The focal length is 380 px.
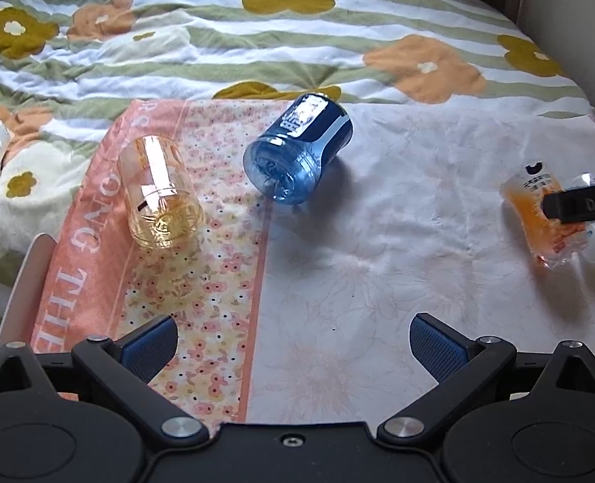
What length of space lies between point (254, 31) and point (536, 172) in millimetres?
772

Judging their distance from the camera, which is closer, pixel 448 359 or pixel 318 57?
pixel 448 359

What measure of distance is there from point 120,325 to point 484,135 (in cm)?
40.8

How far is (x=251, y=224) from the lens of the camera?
0.312 metres

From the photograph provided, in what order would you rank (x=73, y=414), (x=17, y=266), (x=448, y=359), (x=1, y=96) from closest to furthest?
(x=73, y=414) < (x=448, y=359) < (x=17, y=266) < (x=1, y=96)

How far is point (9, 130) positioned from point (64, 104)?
152mm

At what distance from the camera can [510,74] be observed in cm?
75.0

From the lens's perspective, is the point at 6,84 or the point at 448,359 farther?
the point at 6,84

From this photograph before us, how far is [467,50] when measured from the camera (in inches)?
31.69

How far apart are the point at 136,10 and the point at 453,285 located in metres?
1.110

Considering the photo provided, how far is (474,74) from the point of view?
2.434 ft

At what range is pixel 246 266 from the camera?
0.291m

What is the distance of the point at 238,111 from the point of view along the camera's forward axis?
38.8 cm

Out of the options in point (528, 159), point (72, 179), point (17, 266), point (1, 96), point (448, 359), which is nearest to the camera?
point (448, 359)

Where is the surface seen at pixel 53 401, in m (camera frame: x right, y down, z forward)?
(-0.049, 0.033, 0.060)

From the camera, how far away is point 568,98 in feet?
2.175

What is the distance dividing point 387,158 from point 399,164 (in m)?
0.013

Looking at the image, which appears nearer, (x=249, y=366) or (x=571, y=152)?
(x=249, y=366)

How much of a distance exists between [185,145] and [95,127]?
44.4 centimetres

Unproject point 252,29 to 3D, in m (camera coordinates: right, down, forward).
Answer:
(-0.109, -0.520, 0.820)

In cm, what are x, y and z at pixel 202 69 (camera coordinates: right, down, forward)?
(-20.7, -37.6, 75.0)

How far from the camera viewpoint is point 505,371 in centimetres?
8.4

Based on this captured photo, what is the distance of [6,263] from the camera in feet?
1.656
